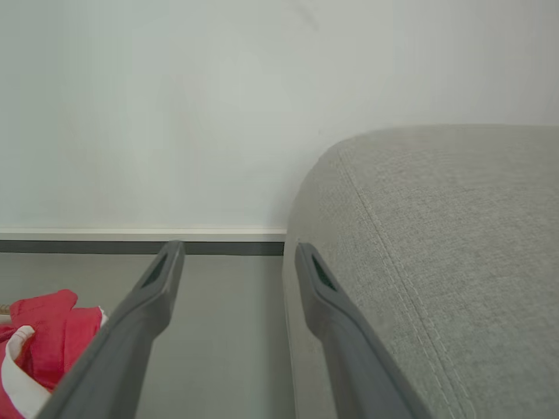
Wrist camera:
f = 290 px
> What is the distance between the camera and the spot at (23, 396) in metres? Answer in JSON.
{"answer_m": 0.230}
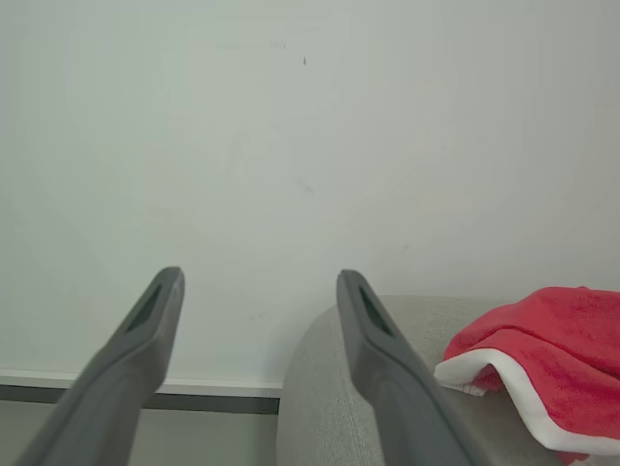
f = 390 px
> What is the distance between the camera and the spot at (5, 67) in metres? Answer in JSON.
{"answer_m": 0.457}
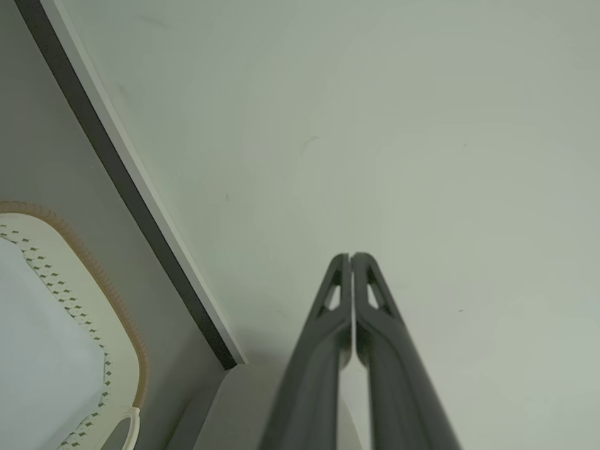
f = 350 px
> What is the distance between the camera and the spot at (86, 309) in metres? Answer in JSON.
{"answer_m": 0.460}
